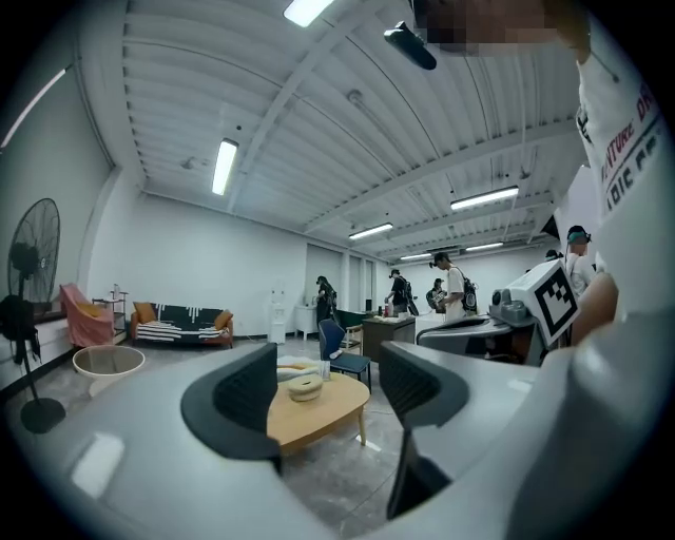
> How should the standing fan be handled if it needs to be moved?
Hold it by the pole and keep it upright.
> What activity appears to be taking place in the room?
People working with head-mounted and handheld equipment
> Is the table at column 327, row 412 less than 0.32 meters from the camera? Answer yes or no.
No.
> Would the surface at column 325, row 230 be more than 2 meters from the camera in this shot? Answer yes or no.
Yes.
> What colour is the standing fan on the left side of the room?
The standing fan is black.
